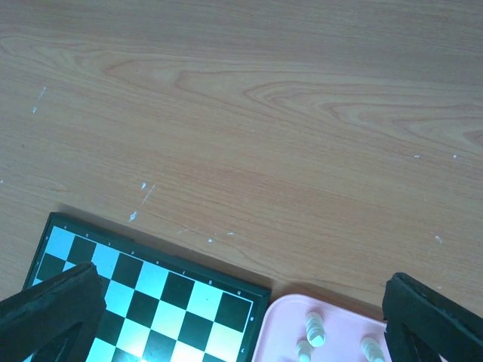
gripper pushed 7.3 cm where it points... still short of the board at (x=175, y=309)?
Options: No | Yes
Yes
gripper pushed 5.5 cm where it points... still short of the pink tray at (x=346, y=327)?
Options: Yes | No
Yes
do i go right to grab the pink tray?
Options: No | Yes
Yes
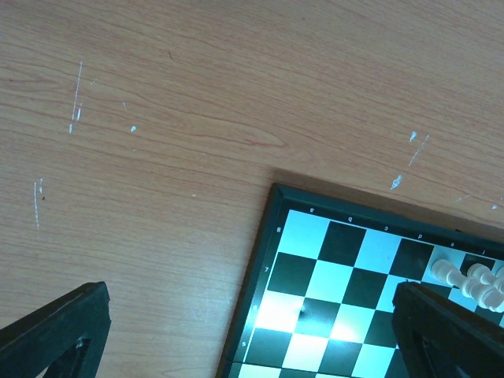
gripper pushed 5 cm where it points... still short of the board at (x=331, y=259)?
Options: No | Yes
Yes
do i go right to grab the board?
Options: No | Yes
Yes
